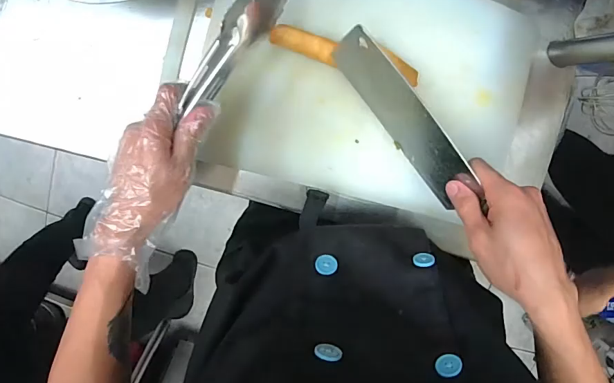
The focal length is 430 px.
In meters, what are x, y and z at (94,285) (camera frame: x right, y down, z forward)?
(-0.188, 0.079, 0.335)

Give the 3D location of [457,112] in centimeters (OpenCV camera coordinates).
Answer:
(16.4, -9.0, 44.5)

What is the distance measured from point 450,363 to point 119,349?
284 mm

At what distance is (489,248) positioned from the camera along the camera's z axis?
308mm

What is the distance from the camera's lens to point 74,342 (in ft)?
1.065

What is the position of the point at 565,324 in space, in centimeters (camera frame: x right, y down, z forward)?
(20.4, 10.1, 27.9)

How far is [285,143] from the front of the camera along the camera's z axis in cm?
44.2

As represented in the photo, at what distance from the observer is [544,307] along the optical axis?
0.927ft

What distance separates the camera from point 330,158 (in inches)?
17.70

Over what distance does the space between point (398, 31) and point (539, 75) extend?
0.588 ft

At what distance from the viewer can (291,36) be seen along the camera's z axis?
0.402 metres

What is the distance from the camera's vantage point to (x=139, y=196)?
1.120ft

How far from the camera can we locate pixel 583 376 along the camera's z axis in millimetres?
277

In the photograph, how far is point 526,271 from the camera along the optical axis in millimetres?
289
